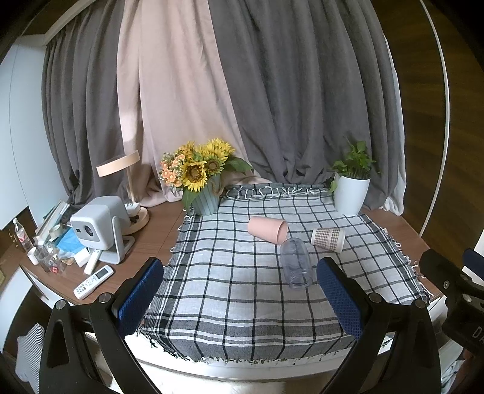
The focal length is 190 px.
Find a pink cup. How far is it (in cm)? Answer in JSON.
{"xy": [268, 229], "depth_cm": 51.8}
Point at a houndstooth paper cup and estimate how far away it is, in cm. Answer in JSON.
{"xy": [328, 239], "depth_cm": 46.3}
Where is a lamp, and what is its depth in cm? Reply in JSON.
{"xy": [119, 164], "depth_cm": 51.8}
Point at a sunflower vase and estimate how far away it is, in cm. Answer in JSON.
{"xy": [205, 199], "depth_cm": 67.0}
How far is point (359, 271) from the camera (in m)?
0.40
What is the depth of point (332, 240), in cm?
45.3
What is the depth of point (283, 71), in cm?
53.4
